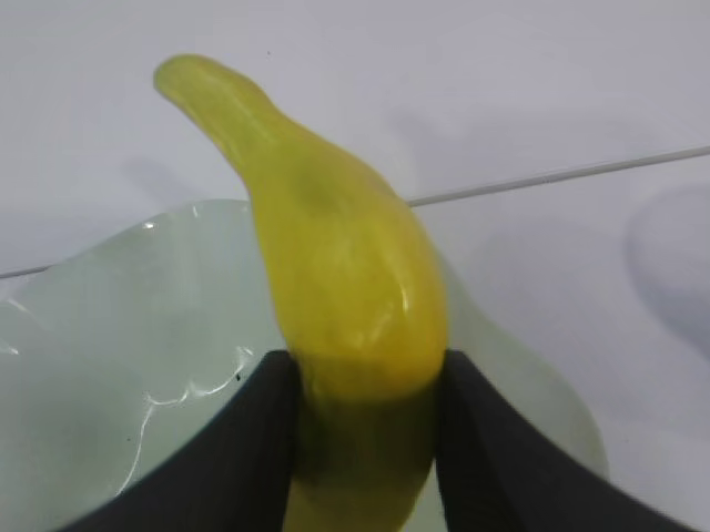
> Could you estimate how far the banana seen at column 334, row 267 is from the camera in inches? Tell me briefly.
3.9 inches or so.
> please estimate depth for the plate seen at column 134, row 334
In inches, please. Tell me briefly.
Approximately 8.1 inches.
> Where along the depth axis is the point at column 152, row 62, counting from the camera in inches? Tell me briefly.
It's about 11.8 inches away.
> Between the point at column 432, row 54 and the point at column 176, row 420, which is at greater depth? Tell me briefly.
the point at column 432, row 54
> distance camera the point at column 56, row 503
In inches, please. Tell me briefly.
7.0 inches or so.
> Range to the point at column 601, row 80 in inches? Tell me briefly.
Around 11.7 inches.
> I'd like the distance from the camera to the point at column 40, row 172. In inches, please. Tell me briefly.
About 10.5 inches from the camera.
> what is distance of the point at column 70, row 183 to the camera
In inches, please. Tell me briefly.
10.4 inches from the camera.
